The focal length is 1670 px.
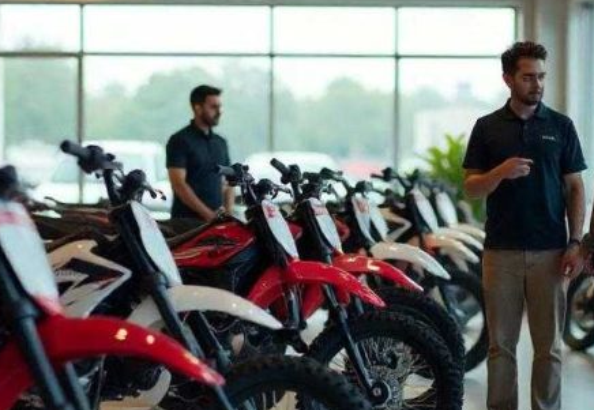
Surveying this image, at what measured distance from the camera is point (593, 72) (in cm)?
1615

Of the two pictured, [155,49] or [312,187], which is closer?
[312,187]

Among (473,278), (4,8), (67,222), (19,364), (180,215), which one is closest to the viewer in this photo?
(19,364)

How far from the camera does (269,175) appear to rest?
1594cm

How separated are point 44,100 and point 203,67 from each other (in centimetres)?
162

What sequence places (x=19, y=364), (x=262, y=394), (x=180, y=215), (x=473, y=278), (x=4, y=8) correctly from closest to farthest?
(x=19, y=364), (x=262, y=394), (x=473, y=278), (x=180, y=215), (x=4, y=8)

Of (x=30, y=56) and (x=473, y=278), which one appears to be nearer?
(x=473, y=278)

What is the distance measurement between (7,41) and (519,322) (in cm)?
1096

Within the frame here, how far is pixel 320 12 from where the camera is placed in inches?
651

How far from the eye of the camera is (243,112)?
16.7 m

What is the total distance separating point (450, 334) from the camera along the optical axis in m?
6.49

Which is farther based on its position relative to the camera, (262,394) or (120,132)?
(120,132)

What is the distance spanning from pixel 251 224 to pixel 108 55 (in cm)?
1129

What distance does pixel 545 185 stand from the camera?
6.14 metres

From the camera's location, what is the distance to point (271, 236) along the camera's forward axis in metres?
5.39

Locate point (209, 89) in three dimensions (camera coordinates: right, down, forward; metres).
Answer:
(-0.51, -0.68, 9.79)

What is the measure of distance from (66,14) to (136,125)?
1294 mm

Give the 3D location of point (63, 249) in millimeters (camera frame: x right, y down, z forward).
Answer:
(-609, 117, 4356)

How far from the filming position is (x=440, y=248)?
29.7 ft

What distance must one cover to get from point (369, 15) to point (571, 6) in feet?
6.56

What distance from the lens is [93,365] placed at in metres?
3.75

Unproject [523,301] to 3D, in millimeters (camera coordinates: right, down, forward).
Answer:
(852, 363, 6241)

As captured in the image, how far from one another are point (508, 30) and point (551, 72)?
0.66m
